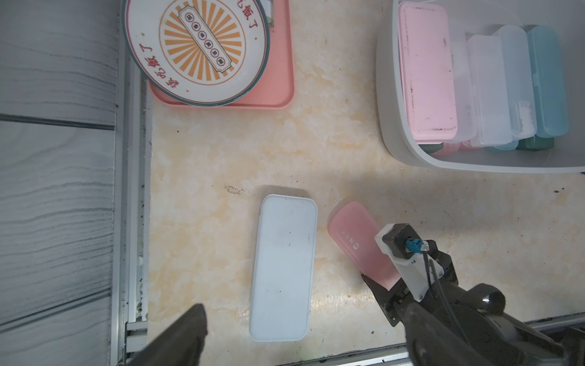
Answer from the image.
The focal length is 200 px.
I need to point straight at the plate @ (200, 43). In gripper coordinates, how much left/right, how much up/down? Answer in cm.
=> Left by 15.3 cm / up by 13.8 cm
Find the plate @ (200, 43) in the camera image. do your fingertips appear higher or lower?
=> Lower
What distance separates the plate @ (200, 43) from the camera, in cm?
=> Roughly 31.8 cm
